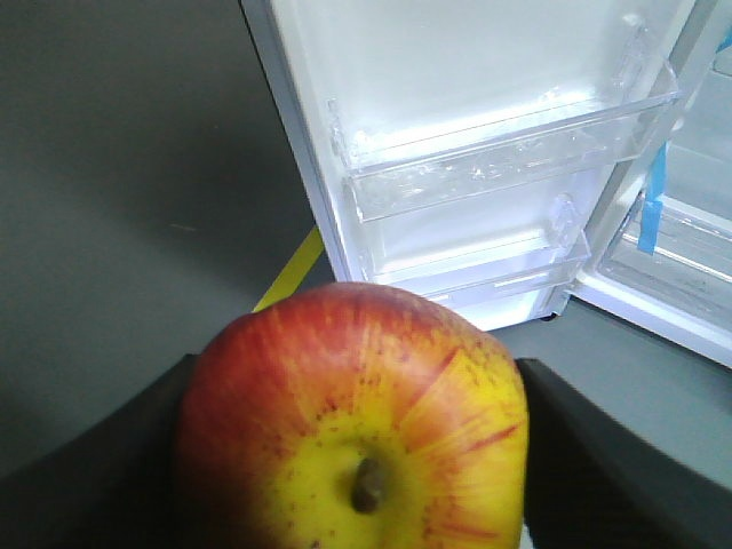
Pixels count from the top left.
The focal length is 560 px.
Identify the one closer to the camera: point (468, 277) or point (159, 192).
point (468, 277)
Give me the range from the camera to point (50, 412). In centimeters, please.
116.4 cm
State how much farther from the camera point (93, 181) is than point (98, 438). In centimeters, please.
136.6 cm
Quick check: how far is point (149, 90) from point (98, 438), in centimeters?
167.3 cm
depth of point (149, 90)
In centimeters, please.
158.7 cm
